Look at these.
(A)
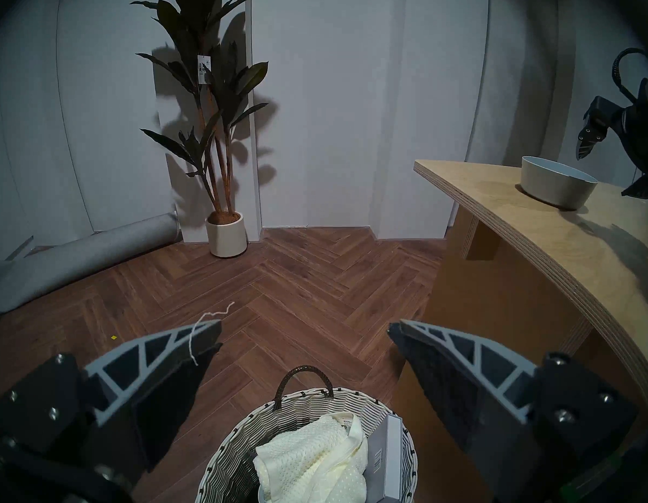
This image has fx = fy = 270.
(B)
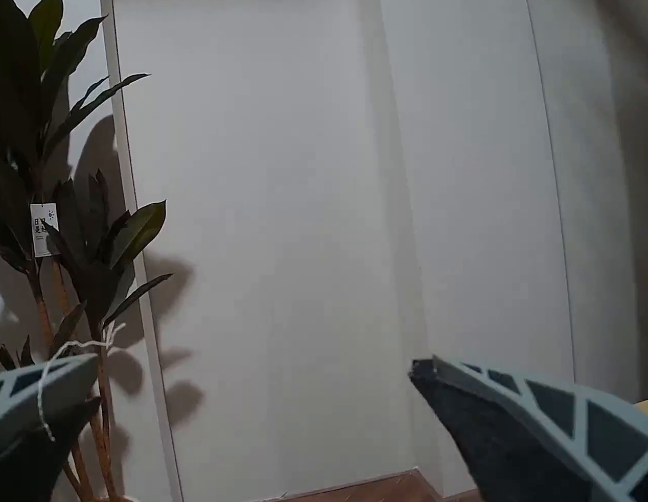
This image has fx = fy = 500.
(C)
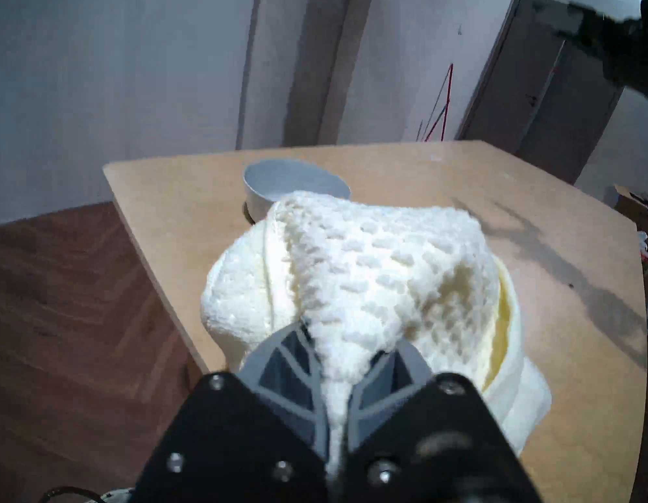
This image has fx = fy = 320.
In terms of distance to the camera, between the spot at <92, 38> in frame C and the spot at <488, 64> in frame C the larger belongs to the spot at <488, 64> in frame C.
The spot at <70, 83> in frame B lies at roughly 4.0 ft from the camera.
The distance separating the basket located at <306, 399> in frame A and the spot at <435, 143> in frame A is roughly 5.0 ft.
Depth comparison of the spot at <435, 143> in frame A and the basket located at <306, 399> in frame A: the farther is the spot at <435, 143> in frame A.
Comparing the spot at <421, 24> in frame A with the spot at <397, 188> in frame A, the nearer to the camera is the spot at <421, 24> in frame A.
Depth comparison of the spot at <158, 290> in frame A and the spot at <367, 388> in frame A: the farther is the spot at <158, 290> in frame A.
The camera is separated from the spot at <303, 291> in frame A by 4.2 ft.
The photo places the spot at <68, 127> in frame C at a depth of 4.0 ft.
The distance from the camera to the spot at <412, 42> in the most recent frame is 7.0 ft.
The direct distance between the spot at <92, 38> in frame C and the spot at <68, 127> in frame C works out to 1.3 ft.
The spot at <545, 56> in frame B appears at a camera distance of 5.7 ft.
